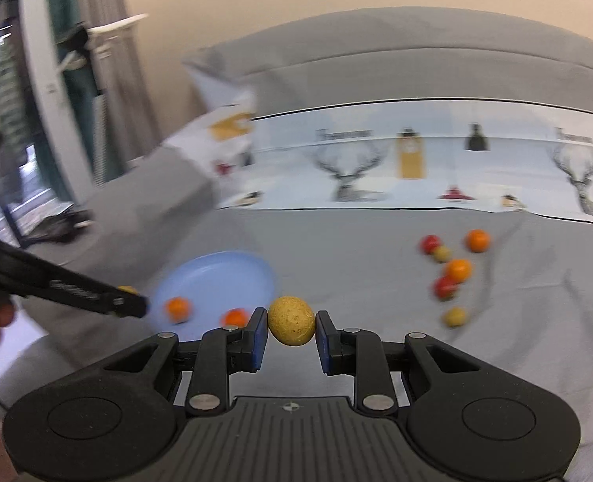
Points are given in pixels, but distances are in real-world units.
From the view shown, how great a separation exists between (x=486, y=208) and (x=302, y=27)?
1.966 ft

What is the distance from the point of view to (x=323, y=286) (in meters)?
0.431

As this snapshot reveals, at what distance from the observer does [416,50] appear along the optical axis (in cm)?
52.7

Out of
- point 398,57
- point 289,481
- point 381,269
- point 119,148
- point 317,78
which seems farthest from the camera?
point 119,148

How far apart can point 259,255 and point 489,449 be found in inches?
19.67

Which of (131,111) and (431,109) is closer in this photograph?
(431,109)

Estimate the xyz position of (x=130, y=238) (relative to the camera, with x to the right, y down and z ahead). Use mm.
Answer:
(-284, -6, 450)

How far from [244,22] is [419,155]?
0.673m

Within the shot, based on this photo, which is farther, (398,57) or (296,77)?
(296,77)

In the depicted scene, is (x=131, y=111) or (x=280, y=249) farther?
(x=131, y=111)

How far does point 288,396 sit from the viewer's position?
0.908 feet

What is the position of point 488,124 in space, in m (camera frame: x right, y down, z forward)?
(0.435, -0.266, 0.529)

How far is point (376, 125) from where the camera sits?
636 mm

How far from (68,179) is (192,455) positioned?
4.328 feet

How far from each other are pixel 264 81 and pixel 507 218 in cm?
64.2

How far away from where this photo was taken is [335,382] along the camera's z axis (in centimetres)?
29.6

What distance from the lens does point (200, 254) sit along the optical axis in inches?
21.72

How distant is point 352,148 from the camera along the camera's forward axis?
67.9cm

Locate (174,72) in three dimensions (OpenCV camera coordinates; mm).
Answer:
(-458, -637, 914)

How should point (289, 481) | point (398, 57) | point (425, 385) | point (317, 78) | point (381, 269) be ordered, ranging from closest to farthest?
point (289, 481), point (425, 385), point (381, 269), point (398, 57), point (317, 78)

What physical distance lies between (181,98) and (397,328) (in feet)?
3.484

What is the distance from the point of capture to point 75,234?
373 millimetres

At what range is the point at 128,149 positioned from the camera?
876mm
